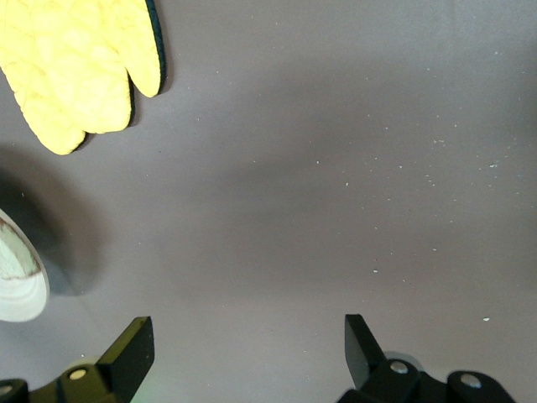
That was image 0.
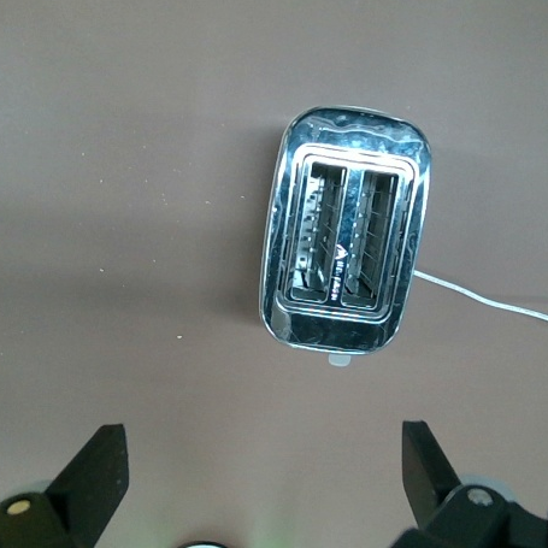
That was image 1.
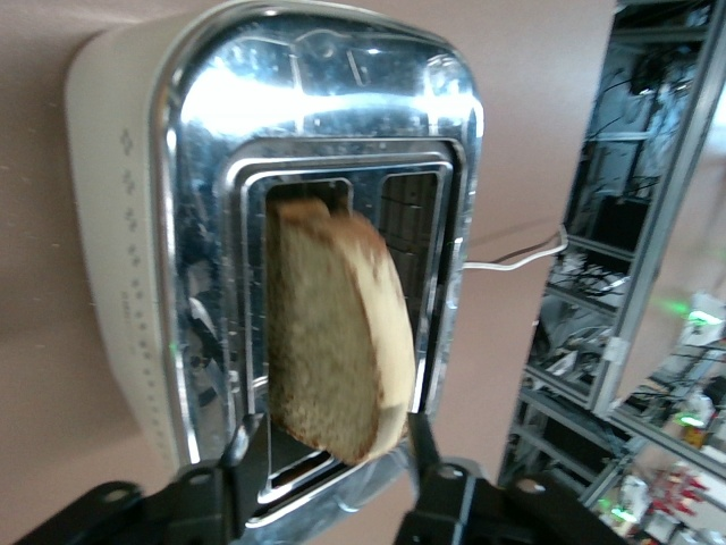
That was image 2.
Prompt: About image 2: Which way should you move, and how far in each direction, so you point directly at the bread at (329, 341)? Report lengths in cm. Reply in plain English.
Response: Pointing the fingers straight at the bread at (329, 341) calls for a shift of 0.2 cm to the left and 3.5 cm up.

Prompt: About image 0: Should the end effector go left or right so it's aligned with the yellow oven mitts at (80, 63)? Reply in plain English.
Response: Compared with the jaws, the yellow oven mitts at (80, 63) are off to the left.

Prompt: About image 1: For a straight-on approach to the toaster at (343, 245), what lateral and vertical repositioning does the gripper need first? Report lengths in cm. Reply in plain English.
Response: Aligning the claw with the toaster at (343, 245) in the end effector's frame takes 6.3 cm to the right and 3.9 cm up.

